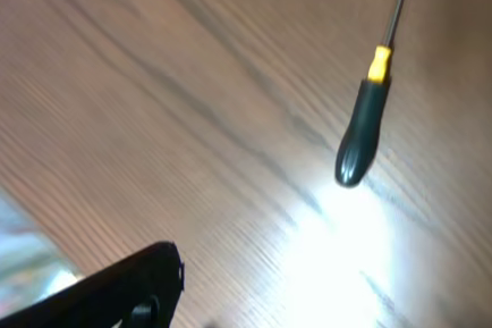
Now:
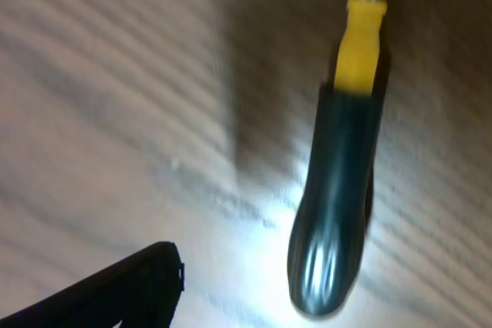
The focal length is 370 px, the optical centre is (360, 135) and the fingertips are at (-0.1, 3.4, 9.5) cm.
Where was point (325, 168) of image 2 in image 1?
[358, 113]
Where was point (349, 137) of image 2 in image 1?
[370, 99]
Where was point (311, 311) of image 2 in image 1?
[344, 182]
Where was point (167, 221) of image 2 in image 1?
[283, 143]
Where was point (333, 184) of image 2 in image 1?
[361, 120]
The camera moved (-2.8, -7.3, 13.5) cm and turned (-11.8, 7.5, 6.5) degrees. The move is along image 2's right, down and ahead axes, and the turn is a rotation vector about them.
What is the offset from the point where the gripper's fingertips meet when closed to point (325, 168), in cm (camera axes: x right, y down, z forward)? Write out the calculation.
Match in image 1: (358, 113)
Lens distortion: small
Without the rotation = (358, 113) rotated by (11.8, -7.5, -6.5) degrees = (301, 37)
Parallax in y = 37 - 168 = -131 px
Pixels from centre = 37 - 135 = -98 px
Depth = (focal length * move down - pixels from centre * move ahead) / parallax = (370 * (-7.3) - (-98) * 13.5) / (-131) = (-2701 - (-1323)) / (-131) = -1378 / (-131) = 10.5 cm
Right of the camera = (x - centre x) * depth / focal length = (325 - 360) * 10.5 / 370 = -1.0 cm
Down from the camera = (y - centre y) * depth / focal length = (168 - 135) * 10.5 / 370 = 0.9 cm
Offset = (right, down, depth) - fingertips = (-1.0, 0.9, 10.5) - (-0.1, 3.4, 9.5) = (-0.9, -2.5, 1.0) cm
Would the fingertips close on that exact spot? no
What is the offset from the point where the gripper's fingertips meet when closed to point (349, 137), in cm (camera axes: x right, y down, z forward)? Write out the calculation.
Match in image 1: (370, 99)
Lens distortion: small
Without the rotation = (370, 99) rotated by (11.8, -7.5, -6.5) degrees = (312, 21)
Parallax in y = 21 - 137 = -116 px
Pixels from centre = 21 - 135 = -114 px
Depth = (focal length * move down - pixels from centre * move ahead) / parallax = (370 * (-7.3) - (-114) * 13.5) / (-116) = (-2701 - (-1539)) / (-116) = -1162 / (-116) = 10.0 cm
Right of the camera = (x - centre x) * depth / focal length = (349 - 360) * 10.0 / 370 = -0.3 cm
Down from the camera = (y - centre y) * depth / focal length = (137 - 135) * 10.0 / 370 = 0.1 cm
Offset = (right, down, depth) - fingertips = (-0.3, 0.1, 10.0) - (-0.1, 3.4, 9.5) = (-0.2, -3.3, 0.5) cm
Would the fingertips close on that exact spot? no
